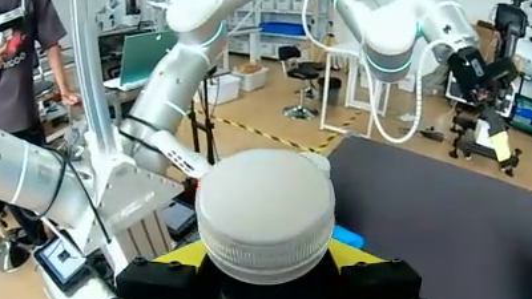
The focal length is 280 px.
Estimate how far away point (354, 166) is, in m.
0.623
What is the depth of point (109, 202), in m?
0.447
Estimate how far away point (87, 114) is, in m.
0.421
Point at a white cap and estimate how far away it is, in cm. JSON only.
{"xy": [265, 201], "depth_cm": 7.8}
